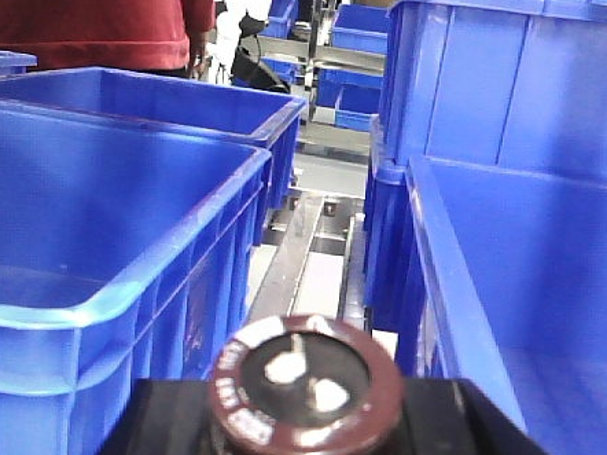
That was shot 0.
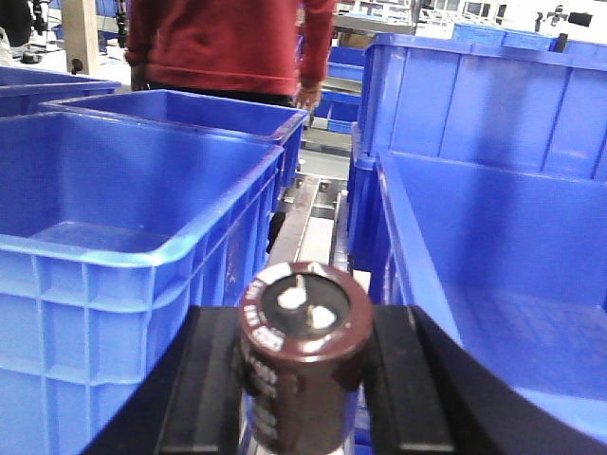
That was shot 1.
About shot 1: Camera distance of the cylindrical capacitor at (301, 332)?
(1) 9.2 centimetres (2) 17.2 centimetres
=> 1
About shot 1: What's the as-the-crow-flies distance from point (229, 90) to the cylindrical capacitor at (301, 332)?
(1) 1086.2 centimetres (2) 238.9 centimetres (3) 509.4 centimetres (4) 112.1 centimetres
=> 4
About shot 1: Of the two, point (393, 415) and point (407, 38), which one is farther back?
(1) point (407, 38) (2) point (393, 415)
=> 1
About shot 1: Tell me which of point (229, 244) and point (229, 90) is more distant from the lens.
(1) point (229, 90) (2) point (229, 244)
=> 1
